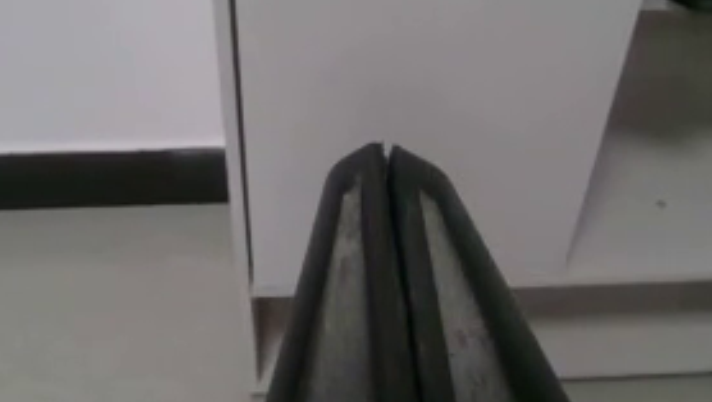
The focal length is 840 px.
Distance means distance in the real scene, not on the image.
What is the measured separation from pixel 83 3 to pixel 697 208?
1.671 ft

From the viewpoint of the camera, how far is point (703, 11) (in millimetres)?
508

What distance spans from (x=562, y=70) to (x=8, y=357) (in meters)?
0.49

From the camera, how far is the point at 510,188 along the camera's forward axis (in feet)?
1.75

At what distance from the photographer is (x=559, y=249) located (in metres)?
0.58

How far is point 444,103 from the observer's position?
0.48 meters

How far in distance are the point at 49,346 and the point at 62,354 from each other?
0.01 meters

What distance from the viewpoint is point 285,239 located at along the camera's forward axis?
1.743 feet

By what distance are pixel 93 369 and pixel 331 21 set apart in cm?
38.7

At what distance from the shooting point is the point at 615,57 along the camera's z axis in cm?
47.5

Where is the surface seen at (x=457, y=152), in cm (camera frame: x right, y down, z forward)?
(5.9, -2.9, 50.5)

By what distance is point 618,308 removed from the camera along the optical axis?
0.72 m

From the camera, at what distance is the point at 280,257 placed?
1.777 feet

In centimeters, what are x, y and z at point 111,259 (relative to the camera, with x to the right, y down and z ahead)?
(-22.1, 5.3, 75.5)

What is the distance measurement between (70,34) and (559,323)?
46.9 centimetres

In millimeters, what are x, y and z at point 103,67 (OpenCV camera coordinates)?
(-216, -114, 715)

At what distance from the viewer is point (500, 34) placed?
1.489 ft
